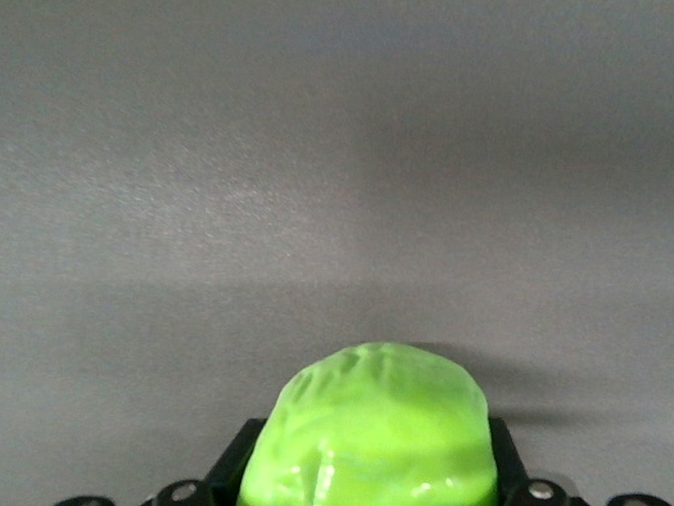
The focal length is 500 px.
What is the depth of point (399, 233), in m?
0.17
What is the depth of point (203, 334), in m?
0.17
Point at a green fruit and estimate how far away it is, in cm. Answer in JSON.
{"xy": [370, 480], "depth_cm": 10.6}
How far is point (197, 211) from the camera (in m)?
0.17
